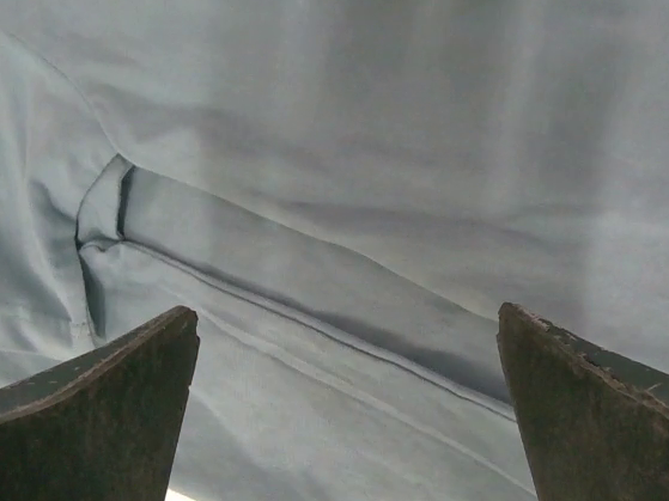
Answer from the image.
[request] How far away from the viewer does the cloth near (335, 153) sit? Measure in centimetres. Answer in JSON.
[reply] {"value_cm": 21.0}
[request] What's the lateral misalignment of the cloth near (335, 153) relative to the jaws? Measure in centimetres. Answer in JSON. Count left as positive.
[reply] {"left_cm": 0.5}
